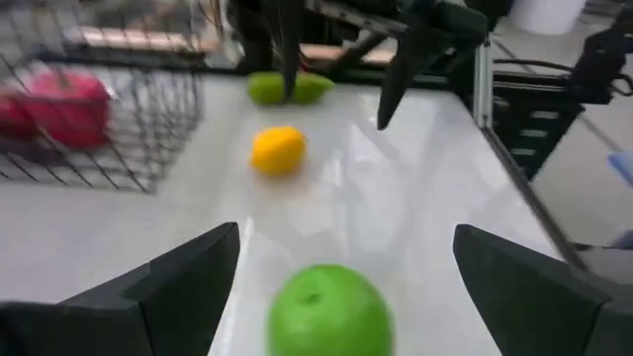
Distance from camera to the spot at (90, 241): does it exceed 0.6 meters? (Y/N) N
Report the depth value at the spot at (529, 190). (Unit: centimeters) 37.4 centimeters
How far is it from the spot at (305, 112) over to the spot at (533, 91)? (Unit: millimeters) 392 millimeters
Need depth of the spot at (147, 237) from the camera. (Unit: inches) 11.4 inches
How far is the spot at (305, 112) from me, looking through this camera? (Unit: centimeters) 46.2 centimeters
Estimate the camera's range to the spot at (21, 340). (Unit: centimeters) 3.7 centimeters
